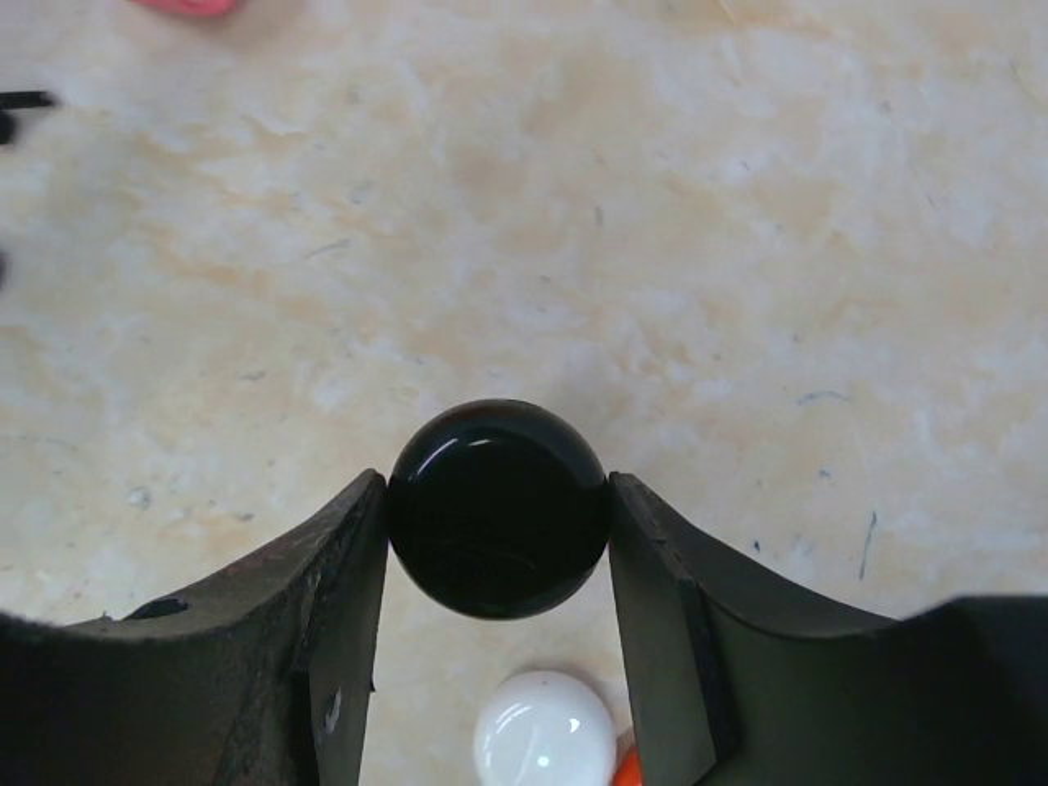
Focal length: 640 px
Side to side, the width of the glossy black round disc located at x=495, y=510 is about 1.8 inches.
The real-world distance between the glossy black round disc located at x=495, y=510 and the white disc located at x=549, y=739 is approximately 4.9 inches.
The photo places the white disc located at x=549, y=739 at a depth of 8.4 inches.
